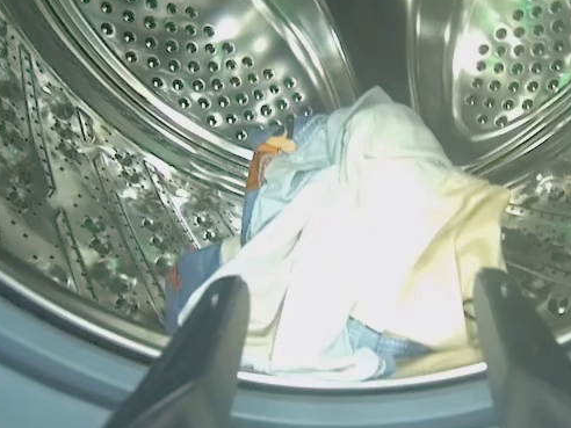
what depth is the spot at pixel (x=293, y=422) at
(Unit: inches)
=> 8.9
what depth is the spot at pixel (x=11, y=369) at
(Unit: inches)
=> 8.5
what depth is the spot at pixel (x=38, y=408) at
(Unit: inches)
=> 8.3
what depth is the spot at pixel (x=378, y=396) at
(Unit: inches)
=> 9.1
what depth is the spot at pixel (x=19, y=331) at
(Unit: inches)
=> 9.0
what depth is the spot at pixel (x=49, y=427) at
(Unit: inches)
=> 8.2
